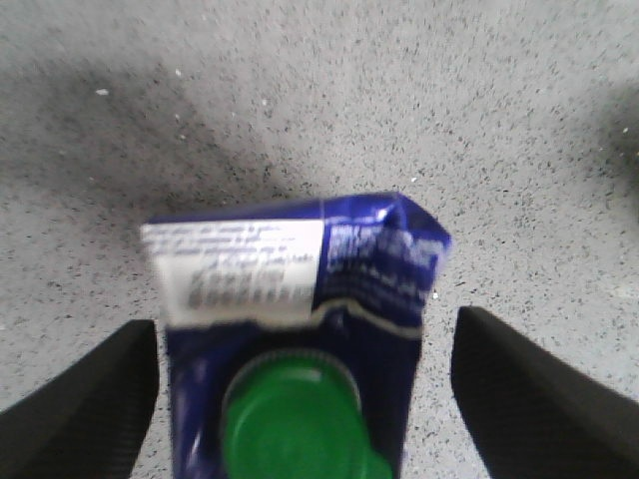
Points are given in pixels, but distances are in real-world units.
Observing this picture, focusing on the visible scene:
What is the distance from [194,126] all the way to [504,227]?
204 mm

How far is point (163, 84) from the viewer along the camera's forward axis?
1.035 ft

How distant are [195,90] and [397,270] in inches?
9.82

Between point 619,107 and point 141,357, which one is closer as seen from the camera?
point 141,357

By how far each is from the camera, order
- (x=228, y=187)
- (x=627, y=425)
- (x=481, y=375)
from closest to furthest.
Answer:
(x=627, y=425), (x=481, y=375), (x=228, y=187)

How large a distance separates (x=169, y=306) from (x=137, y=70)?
25.7 centimetres

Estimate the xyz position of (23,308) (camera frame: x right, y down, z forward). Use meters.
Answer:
(-0.182, 0.056, 0.302)

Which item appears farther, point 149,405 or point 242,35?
point 242,35

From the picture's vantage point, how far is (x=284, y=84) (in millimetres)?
315

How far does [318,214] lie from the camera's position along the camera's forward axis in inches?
4.21

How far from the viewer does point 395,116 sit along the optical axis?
311mm

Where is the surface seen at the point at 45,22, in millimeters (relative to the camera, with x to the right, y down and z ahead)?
(-179, -127, 322)

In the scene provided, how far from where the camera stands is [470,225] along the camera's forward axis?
0.993ft

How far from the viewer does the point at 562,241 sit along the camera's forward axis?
0.985 ft

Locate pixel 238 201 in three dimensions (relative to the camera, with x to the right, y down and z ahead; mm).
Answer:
(-51, -10, 307)

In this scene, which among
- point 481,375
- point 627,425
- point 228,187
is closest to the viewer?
point 627,425

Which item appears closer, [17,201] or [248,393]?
[248,393]

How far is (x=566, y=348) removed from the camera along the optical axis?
0.962 feet

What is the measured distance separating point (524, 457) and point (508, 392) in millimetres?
10

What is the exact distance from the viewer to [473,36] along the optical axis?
0.316m

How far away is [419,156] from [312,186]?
7.0 centimetres

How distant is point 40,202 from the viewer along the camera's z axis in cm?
30.9
